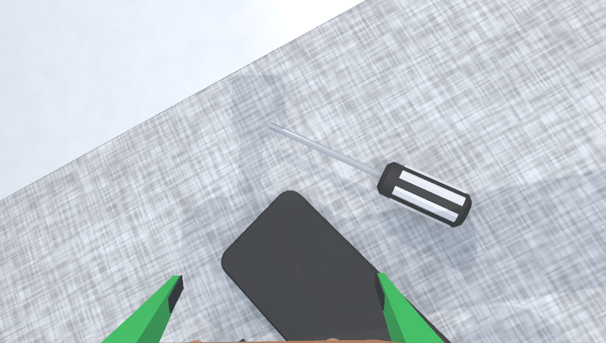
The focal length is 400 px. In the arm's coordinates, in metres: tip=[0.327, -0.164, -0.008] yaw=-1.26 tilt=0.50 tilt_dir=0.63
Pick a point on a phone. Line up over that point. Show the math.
Phone: at (307, 276)
Spot straight below the gripper: (311, 268)
Offset right in the image ≈ -0.002 m
Offset up in the image ≈ -0.005 m
Image right, in the arm's axes = (cos(yaw), sin(yaw)) = (cos(-1.26), sin(-1.26)) = (0.306, -0.952)
Image up, in the arm's axes = (-sin(yaw), cos(yaw)) = (0.952, 0.306)
Move = offset right × image right + offset up × image up = -0.002 × (0.306, -0.952) + (-0.005) × (0.952, 0.306) = (-0.005, 0.000) m
Goal = tip + move = (0.327, -0.164) + (-0.005, 0.000) = (0.322, -0.164) m
Distance to move = √((-0.005)² + 0.000²) = 0.005 m
Lined up already (within 0.02 m)? 0.005 < 0.02, so yes
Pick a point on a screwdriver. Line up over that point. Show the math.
Screwdriver: at (405, 186)
Spot straight below the gripper: (311, 268)
Offset right in the image ≈ 0.058 m
Offset up in the image ≈ 0.047 m
Image right, in the arm's axes = (cos(yaw), sin(yaw)) = (cos(-1.26), sin(-1.26)) = (0.306, -0.952)
Image up, in the arm's axes = (-sin(yaw), cos(yaw)) = (0.952, 0.306)
Move = offset right × image right + offset up × image up = 0.058 × (0.306, -0.952) + 0.047 × (0.952, 0.306) = (0.062, -0.041) m
Goal = tip + move = (0.327, -0.164) + (0.062, -0.041) = (0.389, -0.205) m
Distance to move = √(0.062² + (-0.041)²) = 0.074 m
Lined up already (within 0.02 m)? 0.074 ≥ 0.02, so no
